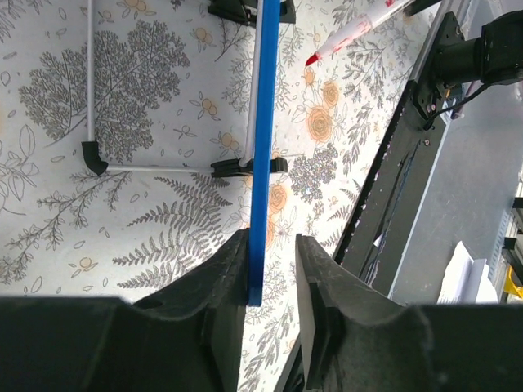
- How far the fingers are from the blue strip, in inches? Roughly is fine.
- 1in
